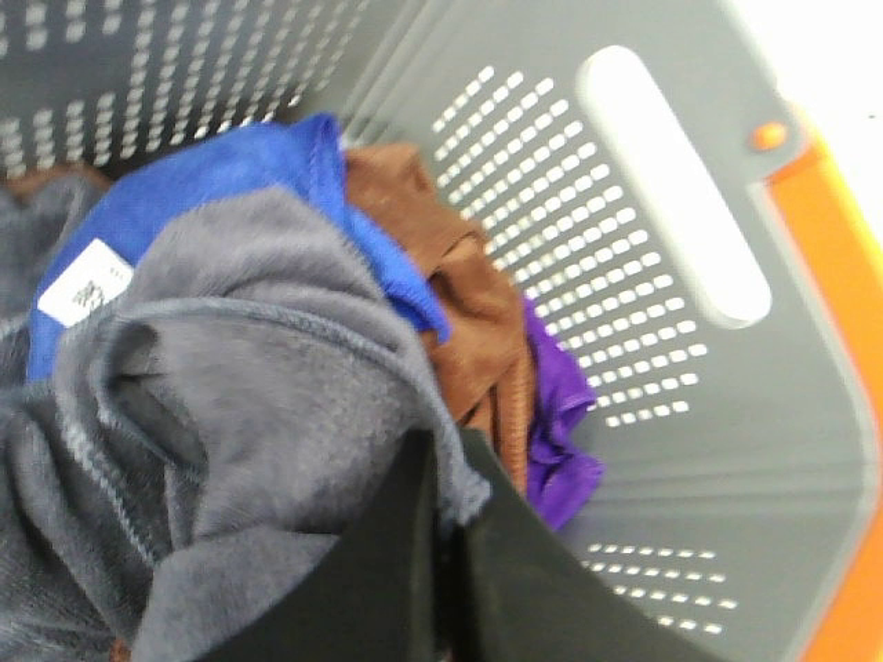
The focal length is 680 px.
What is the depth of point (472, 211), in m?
0.34
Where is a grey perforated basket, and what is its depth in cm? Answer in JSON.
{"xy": [725, 520], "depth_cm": 25.8}
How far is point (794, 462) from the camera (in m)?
0.25
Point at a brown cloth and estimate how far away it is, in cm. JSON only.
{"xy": [483, 366], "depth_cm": 27.0}
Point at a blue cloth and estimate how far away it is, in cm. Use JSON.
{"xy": [298, 157], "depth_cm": 26.0}
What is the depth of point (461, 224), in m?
0.29
